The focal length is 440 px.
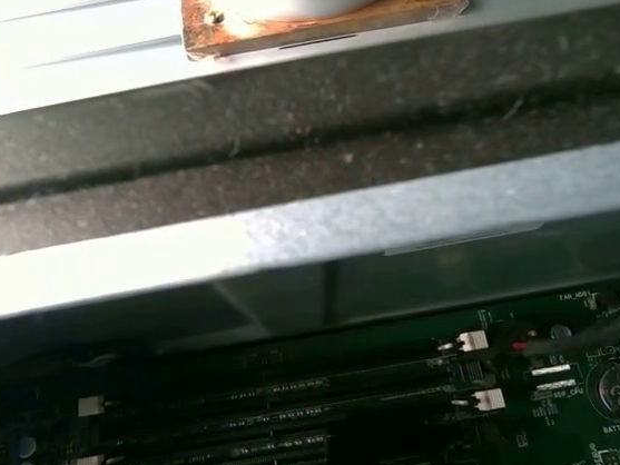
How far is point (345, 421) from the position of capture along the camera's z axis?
6.52 inches

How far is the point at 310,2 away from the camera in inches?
9.31

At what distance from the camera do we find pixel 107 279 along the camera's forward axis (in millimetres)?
35

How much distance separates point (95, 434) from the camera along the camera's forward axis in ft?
0.501

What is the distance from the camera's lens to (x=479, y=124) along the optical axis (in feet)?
0.126

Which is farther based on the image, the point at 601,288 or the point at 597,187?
the point at 601,288

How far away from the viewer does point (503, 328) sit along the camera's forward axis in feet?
0.581

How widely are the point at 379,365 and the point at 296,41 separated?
0.592ft

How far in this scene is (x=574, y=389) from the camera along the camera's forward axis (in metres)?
0.169

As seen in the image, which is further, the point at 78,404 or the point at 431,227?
the point at 78,404

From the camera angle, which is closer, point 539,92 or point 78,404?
point 539,92

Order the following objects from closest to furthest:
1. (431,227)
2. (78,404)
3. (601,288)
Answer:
(431,227)
(78,404)
(601,288)

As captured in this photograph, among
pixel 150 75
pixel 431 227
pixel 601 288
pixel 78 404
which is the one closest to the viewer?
pixel 431 227

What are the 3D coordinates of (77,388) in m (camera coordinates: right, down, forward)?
(-0.091, 0.061, 0.166)

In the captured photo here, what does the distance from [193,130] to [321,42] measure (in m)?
0.235

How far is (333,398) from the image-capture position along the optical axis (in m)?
0.169

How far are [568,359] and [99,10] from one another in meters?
0.311

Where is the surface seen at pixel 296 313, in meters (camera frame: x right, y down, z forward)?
(-0.004, 0.025, 0.135)

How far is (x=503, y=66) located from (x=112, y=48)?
10.73 inches

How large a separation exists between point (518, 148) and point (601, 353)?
0.571 ft

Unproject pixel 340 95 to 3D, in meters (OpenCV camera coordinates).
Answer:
(0.003, -0.012, 0.038)

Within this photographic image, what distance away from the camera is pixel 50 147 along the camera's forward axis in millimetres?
37
